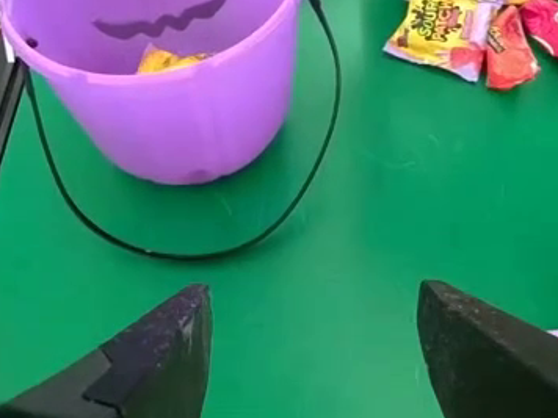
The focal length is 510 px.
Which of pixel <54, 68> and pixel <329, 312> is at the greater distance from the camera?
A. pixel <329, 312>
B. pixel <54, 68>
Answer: A.
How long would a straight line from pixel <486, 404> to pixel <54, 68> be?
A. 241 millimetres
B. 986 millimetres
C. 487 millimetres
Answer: A.
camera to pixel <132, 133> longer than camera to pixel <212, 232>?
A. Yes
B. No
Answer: B.
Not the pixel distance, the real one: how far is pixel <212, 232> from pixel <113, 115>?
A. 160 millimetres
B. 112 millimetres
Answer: B.
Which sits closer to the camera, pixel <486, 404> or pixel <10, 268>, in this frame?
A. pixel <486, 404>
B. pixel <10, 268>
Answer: A.
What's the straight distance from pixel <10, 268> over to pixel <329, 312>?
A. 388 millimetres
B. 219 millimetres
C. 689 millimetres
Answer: B.
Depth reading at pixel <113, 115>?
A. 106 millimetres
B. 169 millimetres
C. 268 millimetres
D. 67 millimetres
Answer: C.
